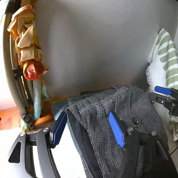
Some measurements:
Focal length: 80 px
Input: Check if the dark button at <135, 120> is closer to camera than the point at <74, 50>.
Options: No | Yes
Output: Yes
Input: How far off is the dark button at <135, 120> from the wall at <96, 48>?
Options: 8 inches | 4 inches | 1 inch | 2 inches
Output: 8 inches
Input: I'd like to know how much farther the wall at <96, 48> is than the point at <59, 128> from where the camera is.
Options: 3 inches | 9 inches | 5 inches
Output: 5 inches
